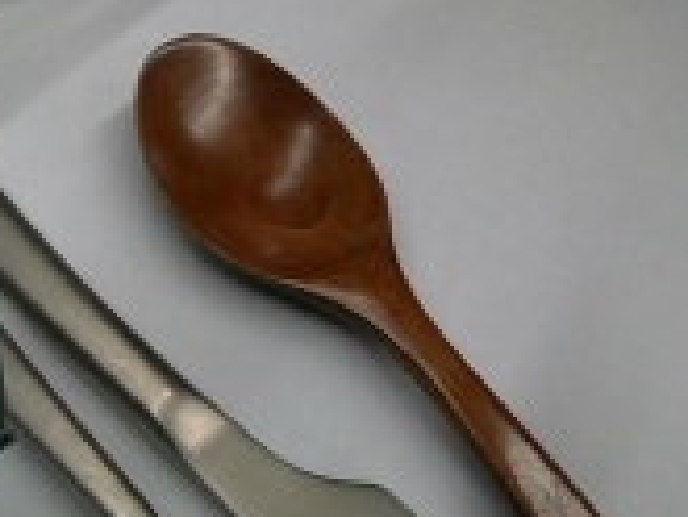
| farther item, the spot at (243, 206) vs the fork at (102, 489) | the spot at (243, 206) |
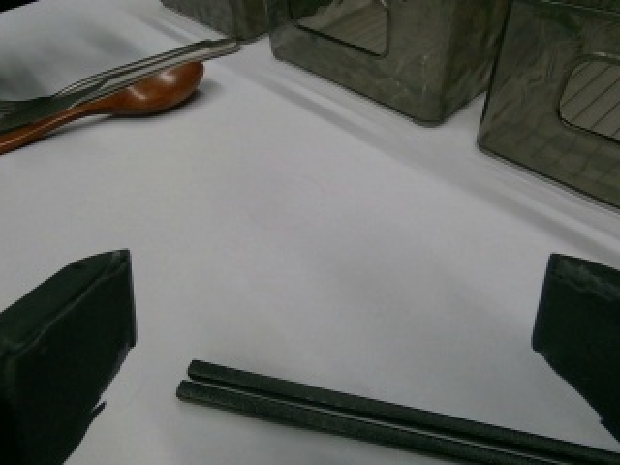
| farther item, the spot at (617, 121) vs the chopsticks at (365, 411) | the spot at (617, 121) |
